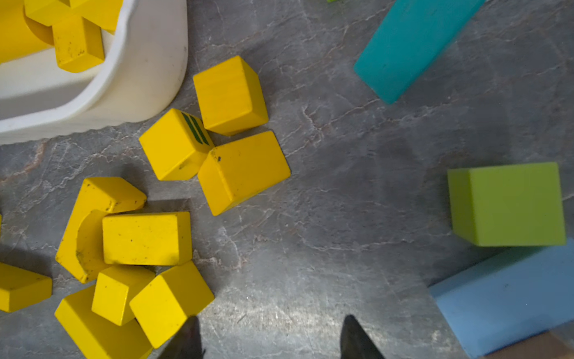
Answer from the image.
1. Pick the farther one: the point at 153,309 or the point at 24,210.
the point at 24,210
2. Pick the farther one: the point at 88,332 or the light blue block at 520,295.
the point at 88,332
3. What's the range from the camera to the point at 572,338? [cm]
approx. 13.9 centimeters
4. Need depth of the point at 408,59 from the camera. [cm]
approx. 13.7 centimeters
